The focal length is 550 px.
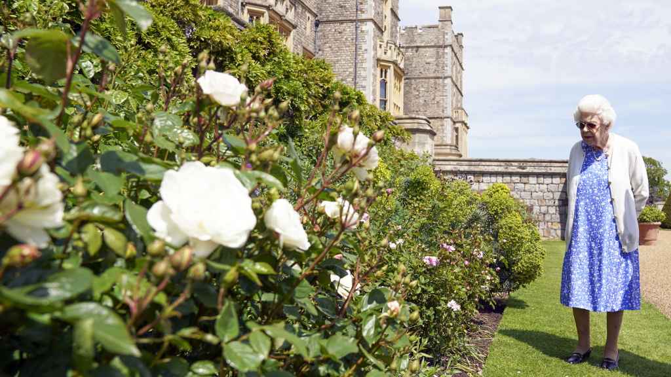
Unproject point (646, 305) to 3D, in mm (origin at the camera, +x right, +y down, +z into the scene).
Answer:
(4173, 1570, 7316)

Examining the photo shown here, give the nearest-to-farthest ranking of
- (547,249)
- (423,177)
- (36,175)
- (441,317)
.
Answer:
(36,175), (441,317), (423,177), (547,249)

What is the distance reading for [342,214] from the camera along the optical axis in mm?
1236

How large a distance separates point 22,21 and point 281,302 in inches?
38.3

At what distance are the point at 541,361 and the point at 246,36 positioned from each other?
18.6 ft

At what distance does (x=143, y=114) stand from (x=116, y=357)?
0.73 metres

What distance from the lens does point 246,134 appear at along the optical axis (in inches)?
54.3

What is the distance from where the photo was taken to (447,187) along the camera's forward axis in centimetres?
638

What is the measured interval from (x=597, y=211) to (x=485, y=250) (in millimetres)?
1829

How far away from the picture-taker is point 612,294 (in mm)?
4031

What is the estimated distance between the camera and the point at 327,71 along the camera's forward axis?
30.7 feet

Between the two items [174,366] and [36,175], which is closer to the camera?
[36,175]

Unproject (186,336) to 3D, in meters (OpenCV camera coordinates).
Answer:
(-0.23, 0.23, 0.83)

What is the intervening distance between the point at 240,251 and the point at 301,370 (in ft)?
1.18

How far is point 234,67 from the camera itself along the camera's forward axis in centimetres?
689

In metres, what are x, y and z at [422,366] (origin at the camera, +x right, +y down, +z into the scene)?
(0.56, 1.14, 3.48)

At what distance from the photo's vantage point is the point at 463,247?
5.20 metres

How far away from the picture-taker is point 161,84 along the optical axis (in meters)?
1.55

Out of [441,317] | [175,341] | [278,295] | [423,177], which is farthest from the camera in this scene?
[423,177]

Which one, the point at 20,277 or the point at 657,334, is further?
the point at 657,334

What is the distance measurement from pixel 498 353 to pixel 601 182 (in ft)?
5.45

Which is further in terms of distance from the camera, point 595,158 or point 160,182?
point 595,158

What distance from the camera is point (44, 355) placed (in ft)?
2.65
